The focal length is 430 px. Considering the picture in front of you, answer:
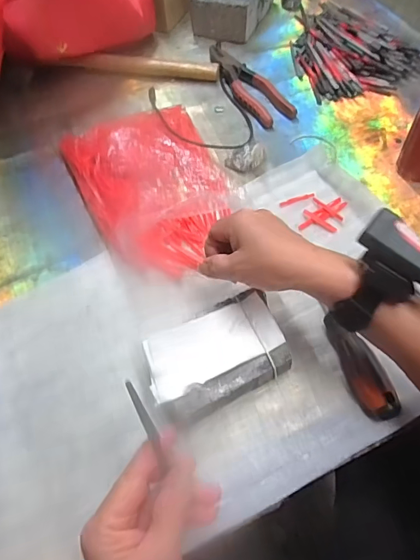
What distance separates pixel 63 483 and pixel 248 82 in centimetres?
57.1

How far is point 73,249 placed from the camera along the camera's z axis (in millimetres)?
504

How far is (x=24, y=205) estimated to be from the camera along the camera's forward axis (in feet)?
1.777

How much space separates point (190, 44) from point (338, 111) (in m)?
0.285

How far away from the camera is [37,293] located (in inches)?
18.68

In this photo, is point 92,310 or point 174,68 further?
point 174,68

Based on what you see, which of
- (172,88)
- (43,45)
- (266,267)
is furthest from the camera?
(172,88)

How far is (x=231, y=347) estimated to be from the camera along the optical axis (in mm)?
382

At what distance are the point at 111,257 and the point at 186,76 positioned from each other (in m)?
0.337

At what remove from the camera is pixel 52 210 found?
536mm

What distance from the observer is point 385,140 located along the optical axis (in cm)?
57.8

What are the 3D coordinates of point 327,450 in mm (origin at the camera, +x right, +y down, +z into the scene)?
(102, 147, 372)

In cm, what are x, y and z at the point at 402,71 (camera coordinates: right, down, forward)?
(29.0, -31.4, 63.3)

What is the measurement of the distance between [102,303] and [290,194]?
263mm

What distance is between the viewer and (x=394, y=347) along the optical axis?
31.8 centimetres

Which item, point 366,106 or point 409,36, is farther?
point 409,36

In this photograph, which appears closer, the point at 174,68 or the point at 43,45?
the point at 43,45

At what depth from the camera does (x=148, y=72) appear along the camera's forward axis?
0.661 m

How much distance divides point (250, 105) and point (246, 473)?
1.602 ft

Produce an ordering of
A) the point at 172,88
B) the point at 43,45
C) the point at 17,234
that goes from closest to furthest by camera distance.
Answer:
the point at 17,234 → the point at 43,45 → the point at 172,88

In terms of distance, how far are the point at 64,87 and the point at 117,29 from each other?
0.118 metres

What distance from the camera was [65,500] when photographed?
0.366 metres

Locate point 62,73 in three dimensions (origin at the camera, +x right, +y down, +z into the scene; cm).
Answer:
(-23.1, -32.3, 66.9)
